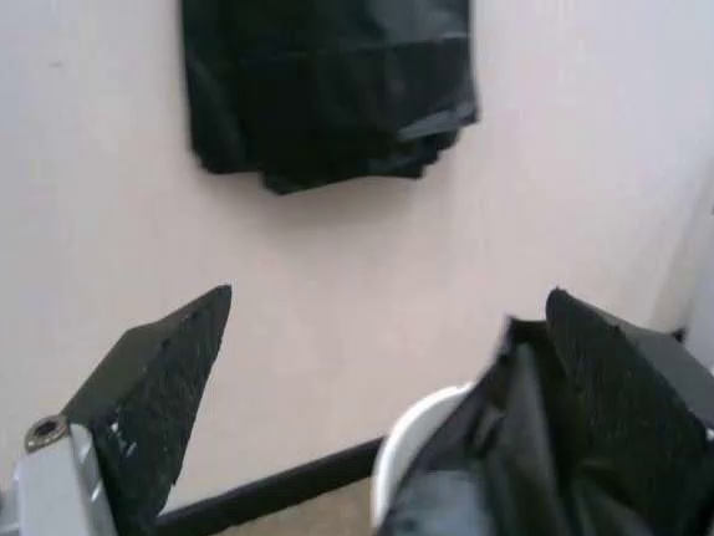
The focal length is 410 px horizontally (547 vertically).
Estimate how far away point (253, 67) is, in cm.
42.0
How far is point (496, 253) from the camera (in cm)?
68.9
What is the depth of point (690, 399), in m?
0.078
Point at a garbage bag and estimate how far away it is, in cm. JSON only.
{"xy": [314, 92], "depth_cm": 44.2}
